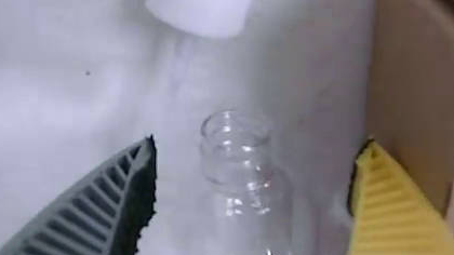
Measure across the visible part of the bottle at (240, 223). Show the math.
Real size: about 2.9 cm
Endpoints: (205, 223), (291, 223)
Apparent size = 291 - 205 = 86 px
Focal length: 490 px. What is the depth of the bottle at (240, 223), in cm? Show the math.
Depth = focal length * real size / apparent size = 490 * 2.9 / 86 = 16.5 cm
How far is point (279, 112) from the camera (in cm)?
14.1
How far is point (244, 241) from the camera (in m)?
0.168
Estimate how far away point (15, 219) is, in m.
0.164
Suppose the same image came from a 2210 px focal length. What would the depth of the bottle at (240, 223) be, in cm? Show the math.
Depth = focal length * real size / apparent size = 2210 * 2.9 / 86 = 74.5 cm
